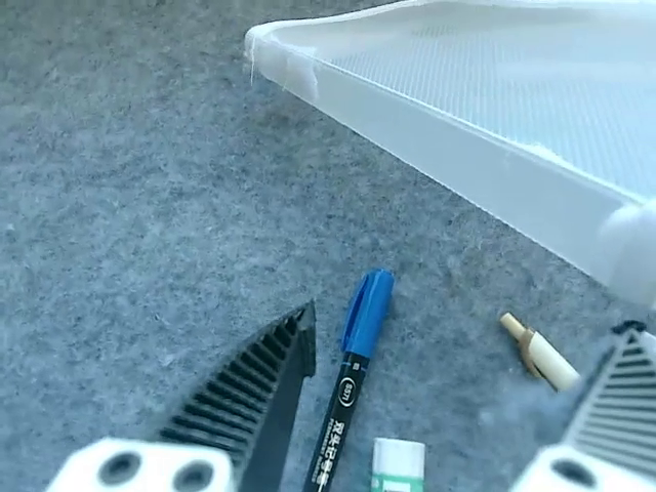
(1) What's the range from the camera to the blue marker near [354, 359]?
A: 0.196 m
B: 0.413 m
Solution: A
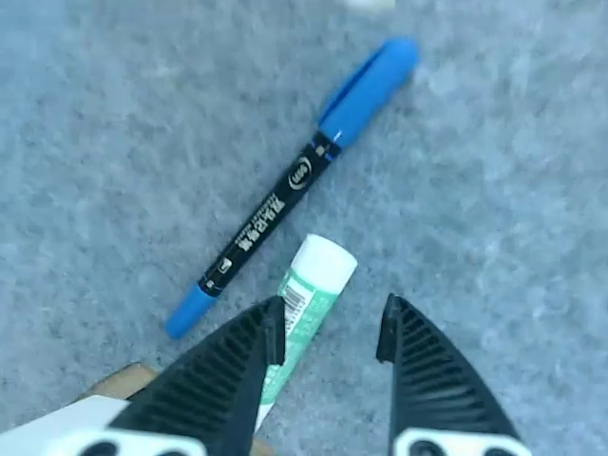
(2) What's the range from the camera to the blue marker near [294, 186]?
A: 0.087 m
B: 0.157 m
C: 0.282 m
D: 0.049 m
Solution: B
